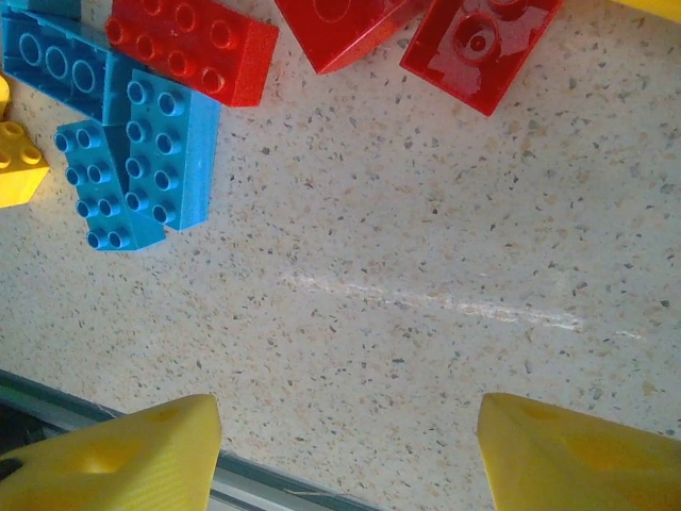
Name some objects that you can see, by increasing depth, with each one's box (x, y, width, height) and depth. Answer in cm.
1. red toy brick: [401, 0, 162, 115]; 11.8 cm
2. red toy brick: [276, 0, 152, 73]; 13.1 cm
3. red toy brick: [106, 0, 173, 106]; 15.1 cm
4. blue toy brick: [126, 70, 95, 160]; 17.2 cm
5. blue toy brick: [1, 6, 141, 120]; 17.8 cm
6. blue toy brick: [54, 120, 111, 131]; 19.3 cm
7. yellow toy brick: [0, 121, 49, 87]; 22.5 cm

